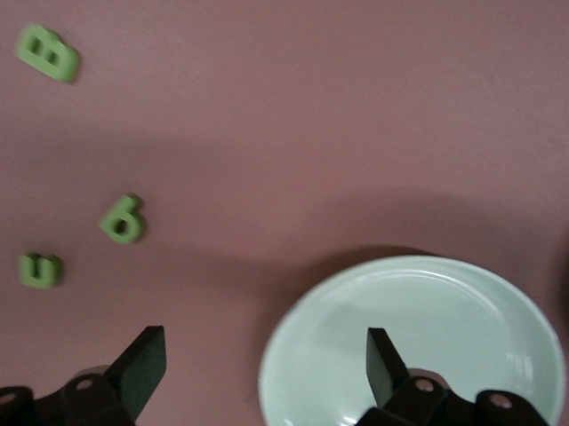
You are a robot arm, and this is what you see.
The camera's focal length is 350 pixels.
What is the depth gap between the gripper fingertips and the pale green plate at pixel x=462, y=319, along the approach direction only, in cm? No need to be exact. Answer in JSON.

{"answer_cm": 7}

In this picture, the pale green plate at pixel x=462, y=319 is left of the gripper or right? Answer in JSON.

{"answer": "right"}

